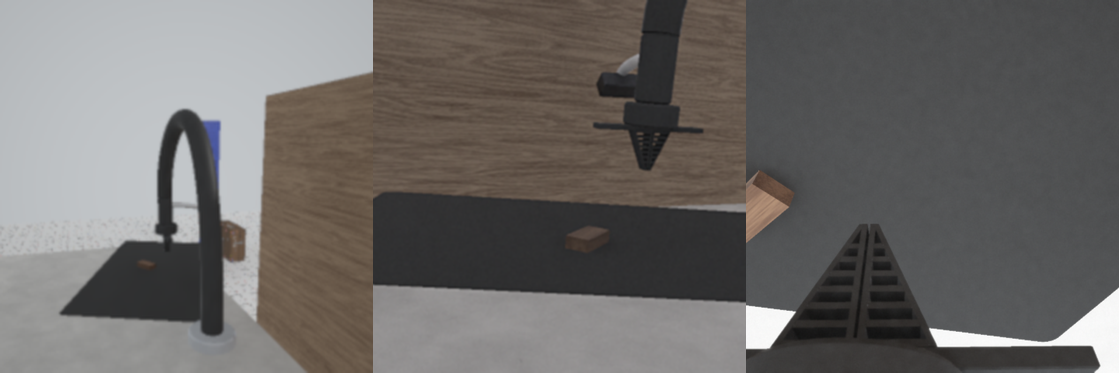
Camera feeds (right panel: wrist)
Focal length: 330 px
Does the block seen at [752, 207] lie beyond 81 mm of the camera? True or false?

True.

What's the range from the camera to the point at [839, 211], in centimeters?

21.8

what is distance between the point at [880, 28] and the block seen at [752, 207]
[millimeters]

129

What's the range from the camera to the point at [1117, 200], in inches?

9.0

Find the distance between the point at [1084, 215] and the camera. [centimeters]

23.5

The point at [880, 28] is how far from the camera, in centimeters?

14.7

